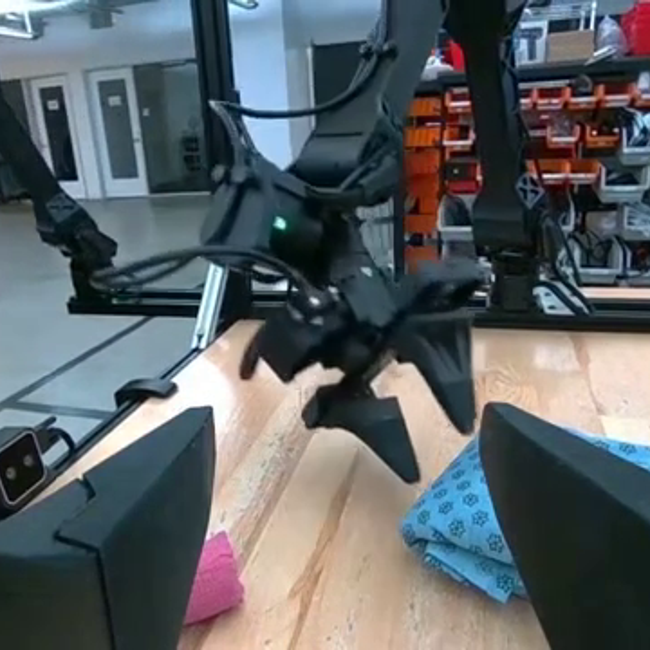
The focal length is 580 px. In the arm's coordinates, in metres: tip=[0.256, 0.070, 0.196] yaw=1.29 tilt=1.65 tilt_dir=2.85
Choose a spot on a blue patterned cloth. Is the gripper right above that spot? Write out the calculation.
Blue patterned cloth: at (454, 535)
Where the gripper would land: below the picture
Offset right in the picture ≈ 0.069 m
Offset up in the picture ≈ 0.174 m
Picture right, in the arm's axes = (cos(yaw), sin(yaw)) = (cos(1.29), sin(1.29)) = (0.277, 0.961)
Picture up, in the arm's axes = (-sin(yaw), cos(yaw)) = (-0.961, 0.277)
Move = offset right × picture right + offset up × picture up = 0.069 × (0.277, 0.961) + 0.174 × (-0.961, 0.277) = (-0.148, 0.115) m
Goal = tip + move = (0.256, 0.070) + (-0.148, 0.115) = (0.108, 0.185) m
Length of the move = √((-0.148)² + 0.115²) = 0.187 m
Lined up (within 0.02 m)? 0.187 ≥ 0.02, so no
